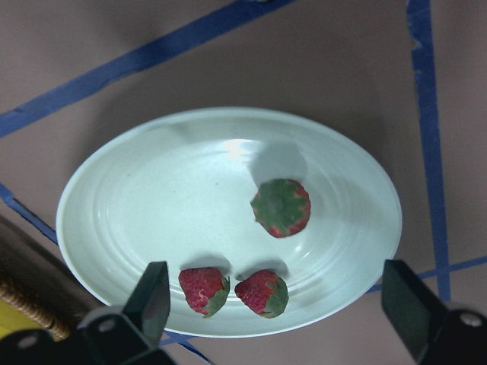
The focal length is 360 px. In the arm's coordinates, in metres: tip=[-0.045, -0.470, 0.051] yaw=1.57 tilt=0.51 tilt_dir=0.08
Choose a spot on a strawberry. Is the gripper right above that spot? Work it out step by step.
Strawberry: at (205, 287)
Going straight down, the gripper lands at: (266, 191)
Gap right in the image ≈ -0.041 m
Gap up in the image ≈ -0.072 m
Image right, in the arm's axes = (cos(yaw), sin(yaw)) = (cos(1.57), sin(1.57)) = (0.001, 1.000)
Image up, in the arm's axes = (-sin(yaw), cos(yaw)) = (-1.000, 0.001)
Move = gap right · image right + gap up · image up = -0.041 · (0.001, 1.000) + (-0.072) · (-1.000, 0.001) = (0.072, -0.041) m
New position = tip + move = (-0.045, -0.470) + (0.072, -0.041) = (0.027, -0.511) m
Length of the move = √(0.072² + (-0.041)²) = 0.083 m
Lined up (within 0.02 m)? 0.083 ≥ 0.02, so no
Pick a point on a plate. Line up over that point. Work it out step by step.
Plate: at (164, 193)
Going straight down, the gripper lands at: (266, 191)
Gap right in the image ≈ -0.058 m
Gap up in the image ≈ -0.001 m
Image right, in the arm's axes = (cos(yaw), sin(yaw)) = (cos(1.57), sin(1.57)) = (0.001, 1.000)
Image up, in the arm's axes = (-sin(yaw), cos(yaw)) = (-1.000, 0.001)
Move = gap right · image right + gap up · image up = -0.058 · (0.001, 1.000) + (-0.001) · (-1.000, 0.001) = (0.001, -0.058) m
New position = tip + move = (-0.045, -0.470) + (0.001, -0.058) = (-0.044, -0.528) m
Length of the move = √(0.001² + (-0.058)²) = 0.058 m
Already lined up (within 0.02 m)? 0.058 ≥ 0.02, so no
